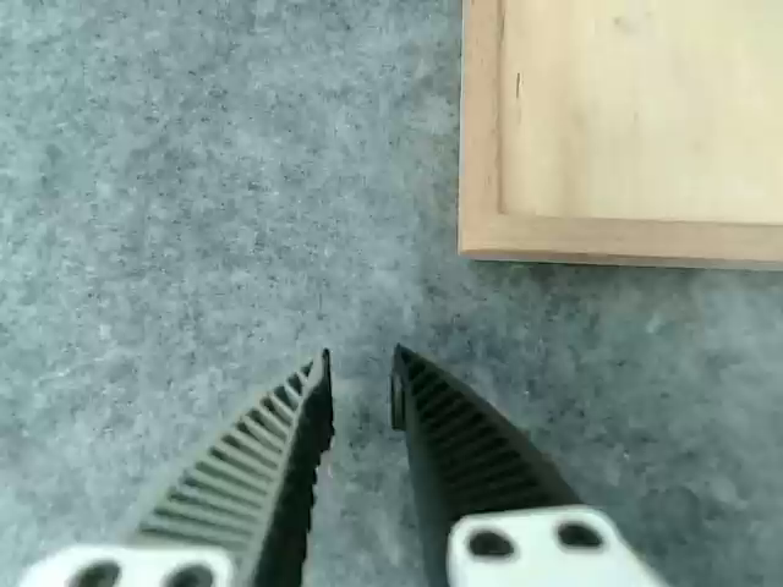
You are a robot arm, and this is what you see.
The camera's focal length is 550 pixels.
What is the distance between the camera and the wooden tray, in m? The estimated depth of the wooden tray from the camera is 0.160 m.
